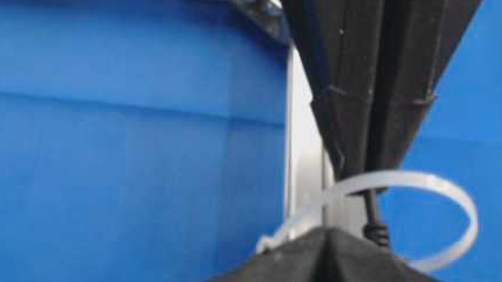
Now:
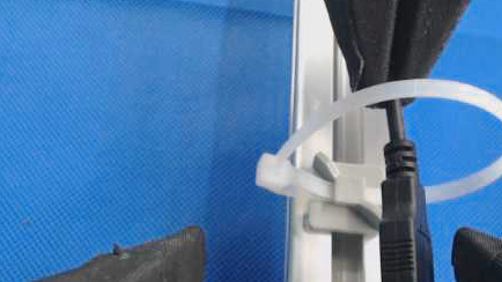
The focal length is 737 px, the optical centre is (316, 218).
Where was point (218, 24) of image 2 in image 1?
[221, 132]
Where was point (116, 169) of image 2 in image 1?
[133, 254]
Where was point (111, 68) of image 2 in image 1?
[129, 169]
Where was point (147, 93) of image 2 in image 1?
[160, 189]
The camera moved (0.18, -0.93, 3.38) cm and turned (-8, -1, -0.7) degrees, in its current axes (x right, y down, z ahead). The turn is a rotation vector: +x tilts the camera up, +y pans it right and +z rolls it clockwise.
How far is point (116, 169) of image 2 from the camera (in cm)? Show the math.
In image 1: (133, 254)
Lens distortion: small
Without the rotation = (133, 254) rotated by (8, 1, 0.7) degrees = (146, 149)
Parallax in x = 146 - 116 = 30 px
Pixels from centre = 146 - 316 = -170 px
Depth = (focal length × move right - pixels from centre × move ahead) / parallax = (737 × 0.18 - (-170) × 3.38) / 30 = (132.66 - (-574.6)) / 30 = 707.26 / 30 = 23.6 cm
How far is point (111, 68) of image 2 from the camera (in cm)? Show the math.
In image 1: (129, 169)
Lens distortion: small
Without the rotation = (129, 169) rotated by (8, 1, 0.7) degrees = (140, 62)
Parallax in x = 140 - 111 = 29 px
Pixels from centre = 140 - 316 = -176 px
Depth = (focal length × move right - pixels from centre × move ahead) / parallax = (737 × 0.18 - (-176) × 3.38) / 29 = (132.66 - (-594.88)) / 29 = 727.54 / 29 = 25.1 cm
